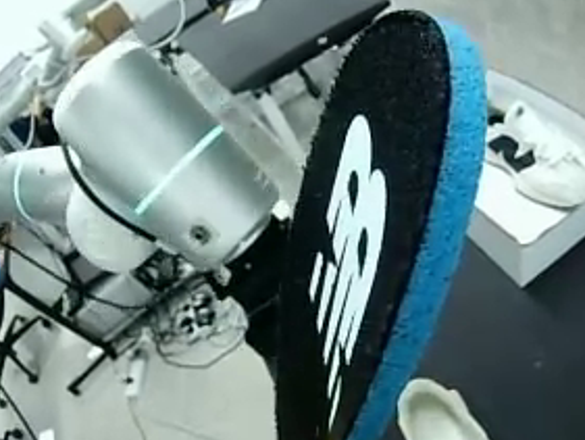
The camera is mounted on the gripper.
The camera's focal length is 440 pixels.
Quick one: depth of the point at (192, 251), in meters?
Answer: 0.344 meters.
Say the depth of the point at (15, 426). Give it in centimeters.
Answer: 209.7 centimeters.
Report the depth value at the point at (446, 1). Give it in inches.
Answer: 122.2 inches.
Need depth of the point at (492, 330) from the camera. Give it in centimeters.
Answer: 58.0 centimeters.
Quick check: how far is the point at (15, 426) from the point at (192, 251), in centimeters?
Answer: 267.0 centimeters.
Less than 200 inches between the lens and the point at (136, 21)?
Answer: Yes.
